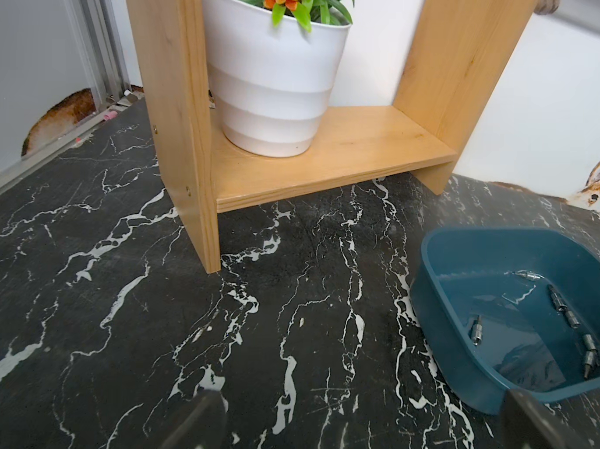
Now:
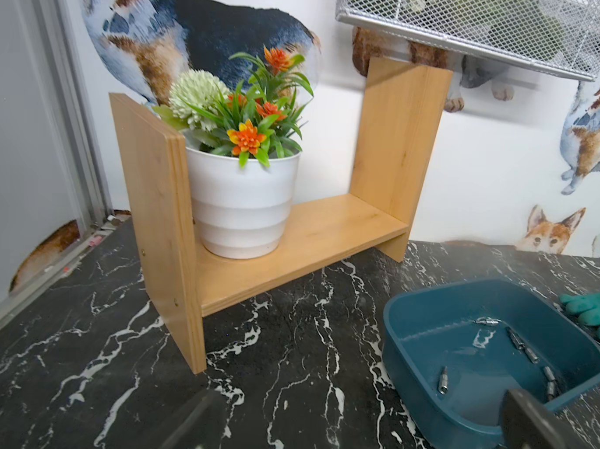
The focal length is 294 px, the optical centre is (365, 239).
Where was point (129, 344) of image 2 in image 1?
[141, 230]
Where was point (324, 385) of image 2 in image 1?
[344, 309]
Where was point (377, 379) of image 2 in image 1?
[401, 314]
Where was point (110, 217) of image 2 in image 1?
[127, 92]
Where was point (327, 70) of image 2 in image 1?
out of view
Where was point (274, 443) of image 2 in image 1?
[287, 359]
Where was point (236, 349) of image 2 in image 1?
[253, 255]
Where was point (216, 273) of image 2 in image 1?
[236, 167]
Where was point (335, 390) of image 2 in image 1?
[355, 316]
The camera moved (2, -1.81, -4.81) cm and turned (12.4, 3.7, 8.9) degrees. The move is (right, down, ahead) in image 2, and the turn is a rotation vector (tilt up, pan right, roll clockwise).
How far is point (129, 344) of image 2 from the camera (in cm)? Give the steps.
In image 1: (141, 230)
Lens distortion: small
Corrected for the turn = (141, 230) rotated by (-12.4, -3.7, -8.9) degrees = (108, 335)
Parallax in x = 108 − 129 = -21 px
Pixels from centre = 108 − 365 = -257 px
Depth = (focal length × move right − pixels from centre × move ahead) / parallax = (294 × 2 − (-257) × (-4.81)) / (-21) = (588 − 1236.17) / (-21) = -648.17 / (-21) = 30.9 cm
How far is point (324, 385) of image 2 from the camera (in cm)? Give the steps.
In image 1: (344, 309)
Lens distortion: small, but non-square pixels can throw off triangulation
Estimated depth ≈ 31.0 cm
